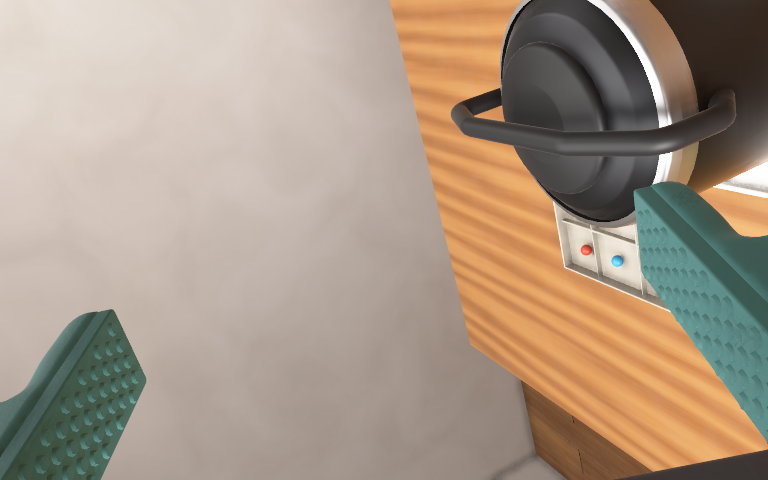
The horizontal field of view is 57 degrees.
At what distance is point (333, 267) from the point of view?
8.699ft

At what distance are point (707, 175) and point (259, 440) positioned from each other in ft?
7.999

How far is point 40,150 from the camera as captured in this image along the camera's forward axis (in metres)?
2.148

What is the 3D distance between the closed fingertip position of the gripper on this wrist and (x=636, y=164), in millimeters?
374

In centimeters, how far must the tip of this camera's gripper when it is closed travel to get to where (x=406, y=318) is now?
270.6

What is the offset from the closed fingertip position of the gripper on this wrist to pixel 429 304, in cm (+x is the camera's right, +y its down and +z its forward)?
(18.5, 25.0, 271.8)

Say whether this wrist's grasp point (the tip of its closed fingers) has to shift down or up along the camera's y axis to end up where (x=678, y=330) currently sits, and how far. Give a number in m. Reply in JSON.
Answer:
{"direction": "down", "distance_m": 0.105}

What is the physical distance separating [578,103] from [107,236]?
207.8cm

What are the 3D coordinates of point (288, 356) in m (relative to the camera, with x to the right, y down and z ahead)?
(-0.357, 0.436, 2.660)

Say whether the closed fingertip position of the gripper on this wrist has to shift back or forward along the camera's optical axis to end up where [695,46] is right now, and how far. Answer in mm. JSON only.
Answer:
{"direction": "forward", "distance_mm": 303}

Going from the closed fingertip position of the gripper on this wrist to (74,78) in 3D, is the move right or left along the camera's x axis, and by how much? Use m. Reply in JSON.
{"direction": "left", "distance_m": 0.930}

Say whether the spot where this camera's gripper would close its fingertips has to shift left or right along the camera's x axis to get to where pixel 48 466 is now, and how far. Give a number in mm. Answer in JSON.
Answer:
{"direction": "left", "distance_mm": 54}

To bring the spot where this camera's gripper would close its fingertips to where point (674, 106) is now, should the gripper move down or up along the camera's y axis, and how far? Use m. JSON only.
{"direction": "up", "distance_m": 0.095}

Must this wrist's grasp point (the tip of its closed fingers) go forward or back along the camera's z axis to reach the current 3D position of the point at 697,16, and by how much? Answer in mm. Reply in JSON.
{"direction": "forward", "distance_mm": 309}

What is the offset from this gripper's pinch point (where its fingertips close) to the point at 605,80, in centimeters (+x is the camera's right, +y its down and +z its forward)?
(14.8, -11.6, 31.6)

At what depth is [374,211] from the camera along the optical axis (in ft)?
8.753

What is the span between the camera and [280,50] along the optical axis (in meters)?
2.379

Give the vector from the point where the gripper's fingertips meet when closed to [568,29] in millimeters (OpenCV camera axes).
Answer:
(127, -154, 333)

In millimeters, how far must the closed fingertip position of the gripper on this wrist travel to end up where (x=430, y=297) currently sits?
2728

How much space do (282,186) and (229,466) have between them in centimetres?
107.4
